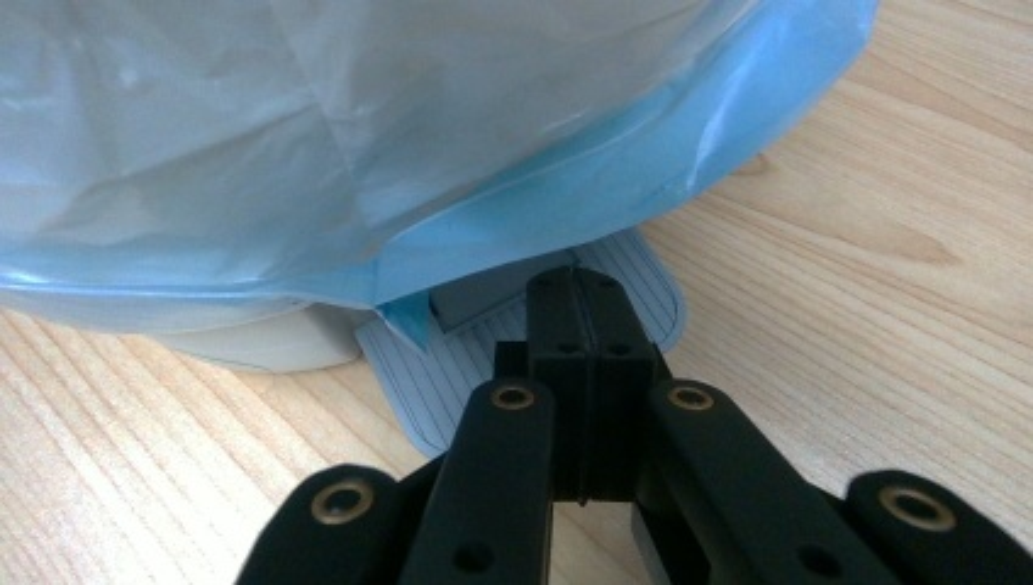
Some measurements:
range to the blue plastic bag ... 5 centimetres
